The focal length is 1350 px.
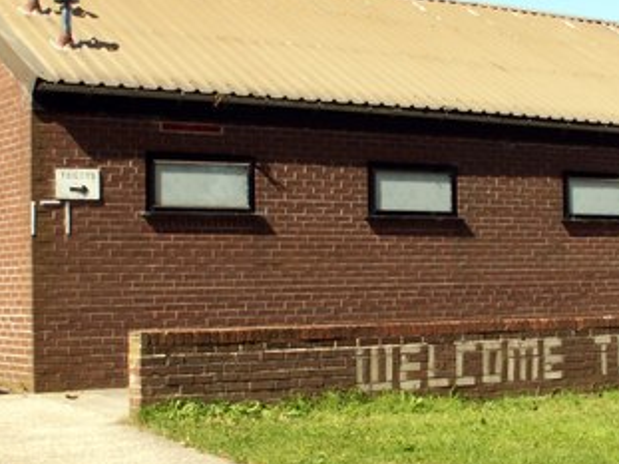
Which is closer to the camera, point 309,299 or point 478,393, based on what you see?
point 478,393

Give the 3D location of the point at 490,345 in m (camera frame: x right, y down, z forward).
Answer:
(1.79, 1.12, 13.23)

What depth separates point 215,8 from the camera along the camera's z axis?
60.0 feet

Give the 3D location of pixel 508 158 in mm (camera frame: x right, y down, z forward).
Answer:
(2574, -955, 17285)

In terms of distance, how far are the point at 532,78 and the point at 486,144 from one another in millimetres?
2492

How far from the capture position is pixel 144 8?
1739 centimetres

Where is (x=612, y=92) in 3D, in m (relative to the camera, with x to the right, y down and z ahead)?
(4.46, -2.06, 19.59)

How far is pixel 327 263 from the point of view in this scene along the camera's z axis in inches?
624

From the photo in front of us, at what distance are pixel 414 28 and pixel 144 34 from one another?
5260mm

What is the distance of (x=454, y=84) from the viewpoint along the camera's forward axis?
17661 millimetres

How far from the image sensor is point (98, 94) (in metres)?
14.4

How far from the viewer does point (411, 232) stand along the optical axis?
16517 millimetres

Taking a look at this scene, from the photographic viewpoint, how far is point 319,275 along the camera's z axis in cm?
1579

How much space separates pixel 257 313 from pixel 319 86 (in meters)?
2.83

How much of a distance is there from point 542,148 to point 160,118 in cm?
546

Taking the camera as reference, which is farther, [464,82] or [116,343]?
[464,82]

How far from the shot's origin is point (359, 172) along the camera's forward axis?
52.9 ft

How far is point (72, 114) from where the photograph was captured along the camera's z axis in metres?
14.4

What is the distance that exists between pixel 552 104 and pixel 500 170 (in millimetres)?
1506

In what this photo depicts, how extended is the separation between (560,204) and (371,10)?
468 centimetres
